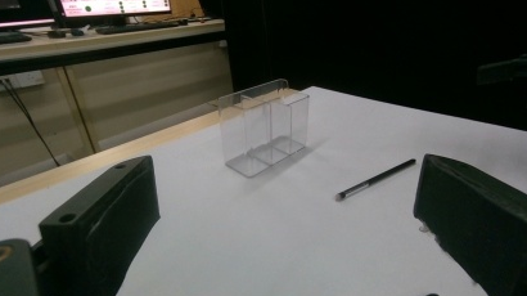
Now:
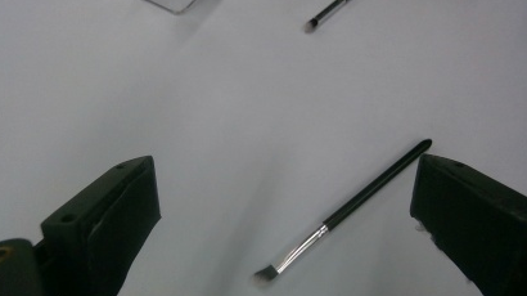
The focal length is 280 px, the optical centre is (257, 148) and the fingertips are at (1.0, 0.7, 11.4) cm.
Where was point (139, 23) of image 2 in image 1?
[222, 179]
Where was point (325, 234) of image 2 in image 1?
out of view
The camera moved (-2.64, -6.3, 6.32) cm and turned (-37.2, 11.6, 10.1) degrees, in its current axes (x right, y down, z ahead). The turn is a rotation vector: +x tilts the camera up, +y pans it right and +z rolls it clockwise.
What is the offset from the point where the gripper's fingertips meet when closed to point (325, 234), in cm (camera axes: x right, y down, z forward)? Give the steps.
Same point in image 1: out of view, so can't triangulate
Estimated depth ≈ 17.7 cm
Right of the camera = (x − centre x) × depth ÷ focal length = (325 − 257) × 17.7 ÷ 280 = 4.3 cm
Down from the camera = (y − centre y) × depth ÷ focal length = (234 − 148) × 17.7 ÷ 280 = 5.4 cm
Offset = (right, down, depth) − fingertips = (4.3, 5.4, 17.7) − (1.0, 0.7, 11.4) = (3.3, 4.7, 6.3) cm
Between the fingers? no
